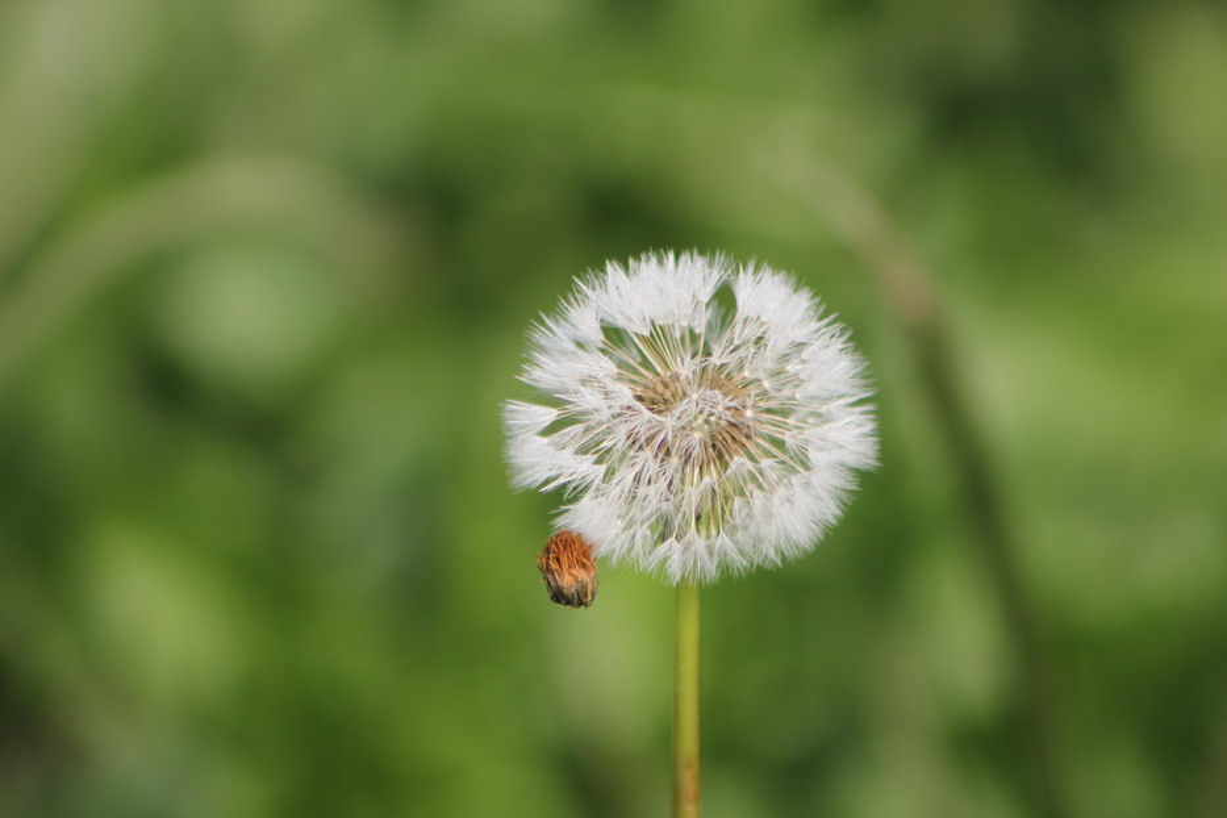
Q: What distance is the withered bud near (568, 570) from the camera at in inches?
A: around 7.8 inches
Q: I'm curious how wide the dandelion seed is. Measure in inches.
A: around 1.8 inches
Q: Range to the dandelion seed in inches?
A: around 8.9 inches
